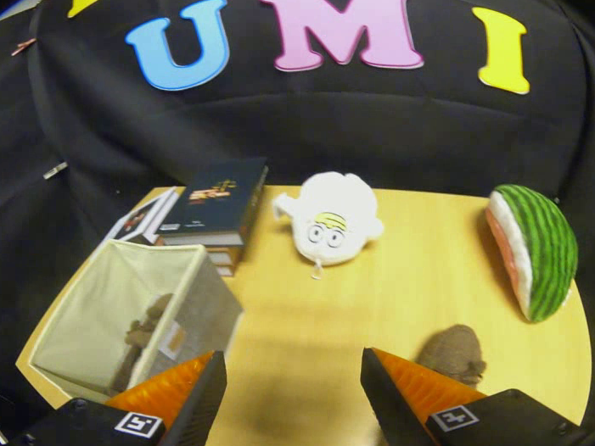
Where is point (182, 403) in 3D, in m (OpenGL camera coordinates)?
(-0.045, -0.079, -0.080)

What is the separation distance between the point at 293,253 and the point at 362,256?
5.22 inches

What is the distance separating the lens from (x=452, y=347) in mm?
269

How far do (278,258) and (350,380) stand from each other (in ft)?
0.97

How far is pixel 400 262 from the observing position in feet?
1.56

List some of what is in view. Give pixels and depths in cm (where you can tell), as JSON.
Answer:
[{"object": "box", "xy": [83, 327], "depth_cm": 30.3}, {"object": "watermelon slice toy", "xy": [537, 254]}, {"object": "brown shoe", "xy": [455, 352], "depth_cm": 26.0}, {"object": "white plush toy", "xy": [333, 220], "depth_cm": 45.6}]

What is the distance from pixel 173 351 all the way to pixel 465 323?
400 mm

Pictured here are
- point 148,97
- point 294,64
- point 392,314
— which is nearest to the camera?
point 392,314

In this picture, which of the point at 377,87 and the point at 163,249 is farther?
the point at 377,87

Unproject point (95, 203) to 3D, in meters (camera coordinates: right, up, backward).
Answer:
(-0.877, 0.116, -0.983)

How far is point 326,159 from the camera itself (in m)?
0.77

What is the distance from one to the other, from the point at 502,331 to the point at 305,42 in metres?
0.79

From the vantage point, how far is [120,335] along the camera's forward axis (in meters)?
0.38

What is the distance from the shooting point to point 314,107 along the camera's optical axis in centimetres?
66.6

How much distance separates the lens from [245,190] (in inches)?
20.88

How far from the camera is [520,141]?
1.904ft

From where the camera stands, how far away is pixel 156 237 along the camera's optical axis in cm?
49.4
